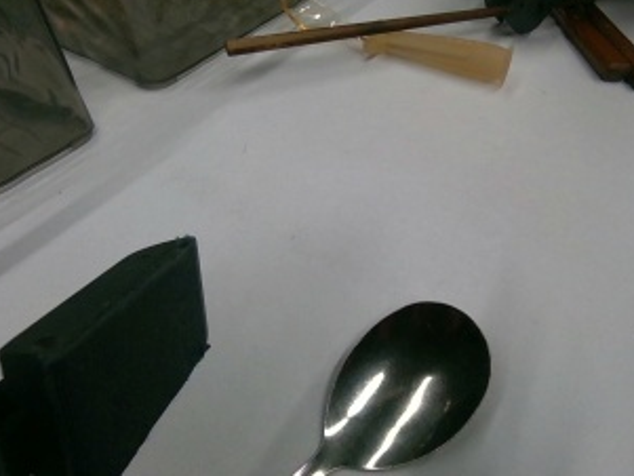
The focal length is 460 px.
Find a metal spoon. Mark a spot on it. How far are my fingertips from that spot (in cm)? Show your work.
Where the fingertips would meet: at (424, 253), depth ~ 11.4 cm
Metal spoon: at (409, 386), depth ~ 12.8 cm
Forward = object depth - fingertip depth = 12.8 - 11.4 = 1.4 cm
Right of the fingertips ~ -0.3 cm
Down from the fingertips ~ 3.8 cm
Distance = sqrt(forward**2 + right**2 + down**2) = sqrt(1.4**2 + (-0.3)**2 + 3.8**2) = 4.1 cm
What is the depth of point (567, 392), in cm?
14.3
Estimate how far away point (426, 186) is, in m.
0.194
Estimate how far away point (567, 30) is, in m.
0.291
